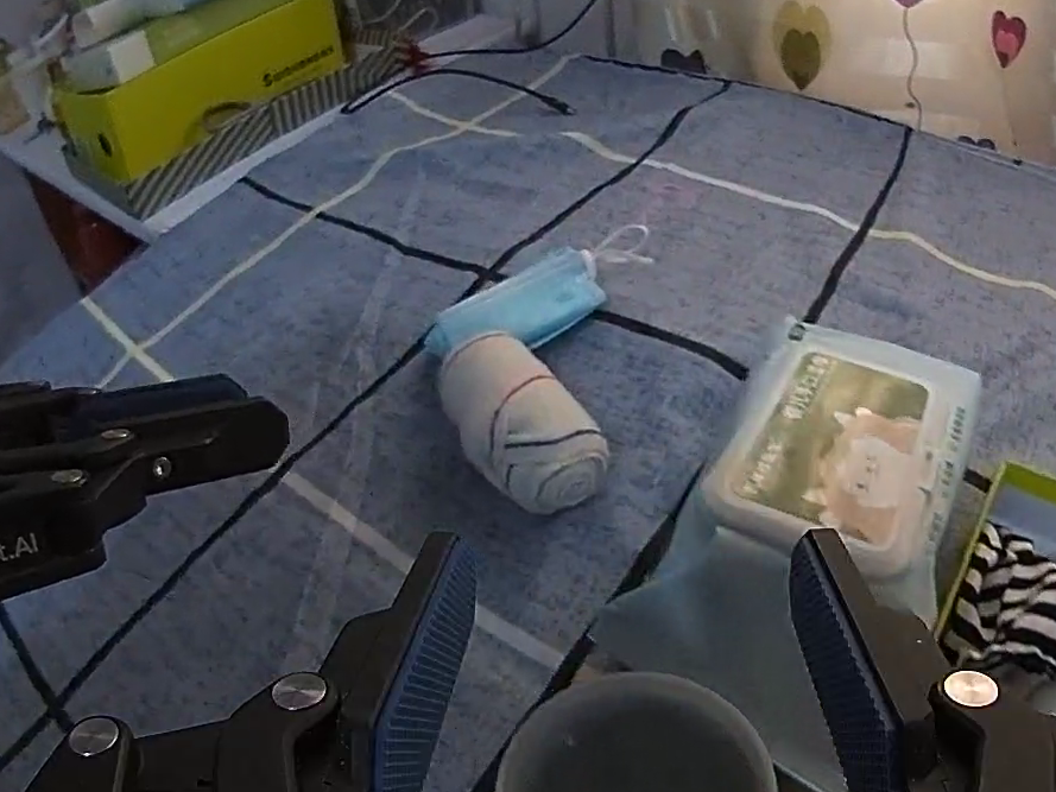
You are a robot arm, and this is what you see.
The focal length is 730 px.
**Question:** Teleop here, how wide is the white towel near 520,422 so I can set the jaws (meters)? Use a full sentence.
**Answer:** In reality, the white towel near 520,422 is 0.046m wide.

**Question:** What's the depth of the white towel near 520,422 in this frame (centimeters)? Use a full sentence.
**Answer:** The range from the camera to the white towel near 520,422 is 27.1cm.

